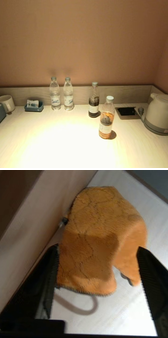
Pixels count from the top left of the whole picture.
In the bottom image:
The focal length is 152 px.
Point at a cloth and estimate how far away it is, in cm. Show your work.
Position in the image: (98, 228)
Edge pixels: (94, 295), (111, 186)
Span in pixels = sqrt((111 - 94)^2 + (295 - 186)^2) = 110 px
Real span: about 14.1 cm
Depth = focal length * real span / span in pixels = 152 * 14.1 / 110 = 19.5 cm
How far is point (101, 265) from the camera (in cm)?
18.8
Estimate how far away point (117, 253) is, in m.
0.179
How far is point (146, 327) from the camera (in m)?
0.259
